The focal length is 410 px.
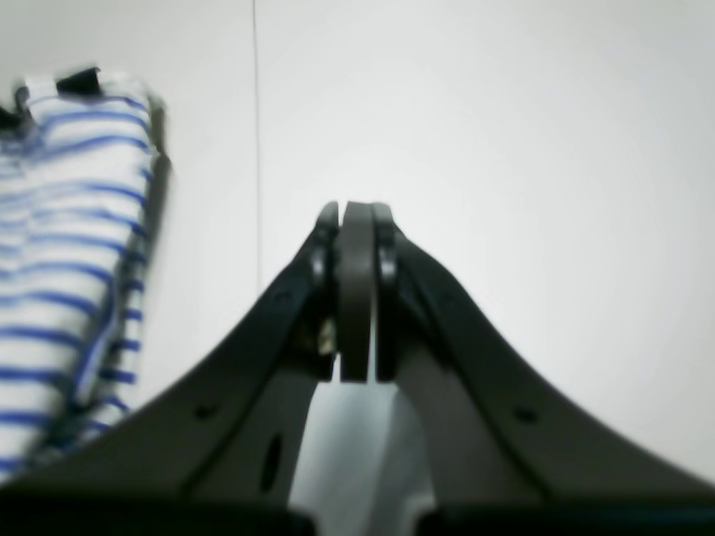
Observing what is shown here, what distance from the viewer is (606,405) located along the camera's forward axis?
19.3cm

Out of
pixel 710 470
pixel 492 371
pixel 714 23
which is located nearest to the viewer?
pixel 492 371

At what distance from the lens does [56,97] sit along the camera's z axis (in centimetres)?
24.3

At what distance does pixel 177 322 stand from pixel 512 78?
25.2 cm

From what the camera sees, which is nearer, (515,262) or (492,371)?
(492,371)

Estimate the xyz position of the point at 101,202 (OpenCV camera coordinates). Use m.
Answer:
(-0.143, -0.037, 0.230)

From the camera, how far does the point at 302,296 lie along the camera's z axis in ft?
0.27

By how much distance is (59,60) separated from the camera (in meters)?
0.33

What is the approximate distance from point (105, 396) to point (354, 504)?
0.15m

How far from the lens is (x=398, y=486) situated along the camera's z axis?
19.6 cm

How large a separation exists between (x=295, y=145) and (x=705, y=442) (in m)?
0.27

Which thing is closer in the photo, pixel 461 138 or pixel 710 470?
pixel 710 470

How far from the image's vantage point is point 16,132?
24.8 centimetres

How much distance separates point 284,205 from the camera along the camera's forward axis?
0.829 ft

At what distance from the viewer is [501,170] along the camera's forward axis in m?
0.24

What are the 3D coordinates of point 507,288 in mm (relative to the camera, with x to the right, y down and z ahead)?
(80, 11, 217)

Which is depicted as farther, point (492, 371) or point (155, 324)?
point (155, 324)

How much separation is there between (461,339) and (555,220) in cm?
18.3

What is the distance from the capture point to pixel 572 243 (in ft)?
0.72

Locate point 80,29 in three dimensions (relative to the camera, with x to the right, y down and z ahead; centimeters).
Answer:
(-22.6, -19.6, 33.4)

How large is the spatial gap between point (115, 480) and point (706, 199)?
0.915 feet

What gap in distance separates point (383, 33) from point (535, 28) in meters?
0.10

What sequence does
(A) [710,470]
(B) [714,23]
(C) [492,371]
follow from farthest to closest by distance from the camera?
(B) [714,23], (A) [710,470], (C) [492,371]
